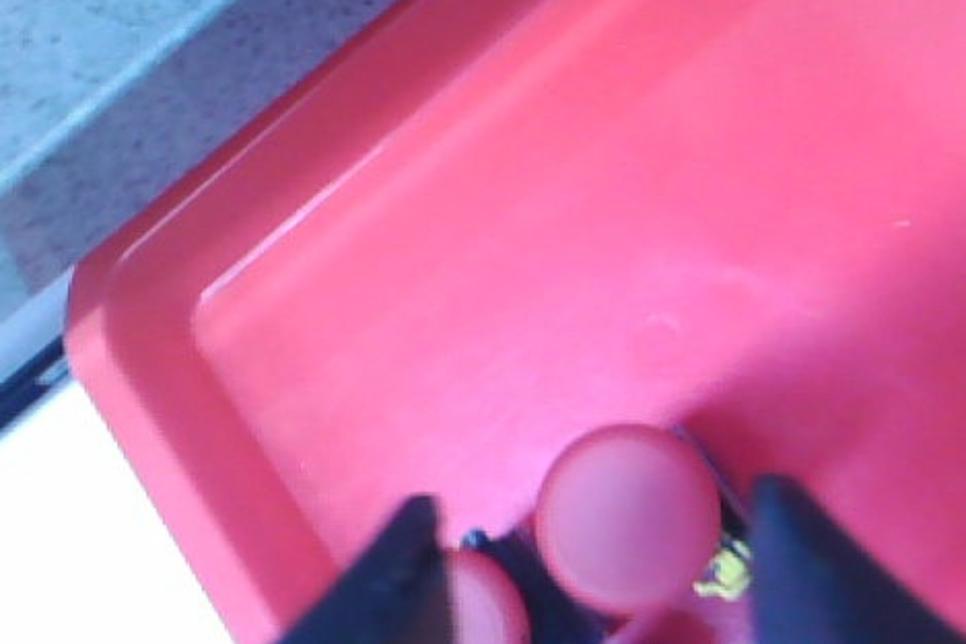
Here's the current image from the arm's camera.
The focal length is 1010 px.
<question>Sliding the camera sideways to get the red tray seen at column 820, row 145 out of the shot quickest, which way should it move, left or right?</question>
<answer>left</answer>
<question>Would the red tray seen at column 820, row 145 appear on the right or left if this photo were shown mirrored?</question>
<answer>left</answer>
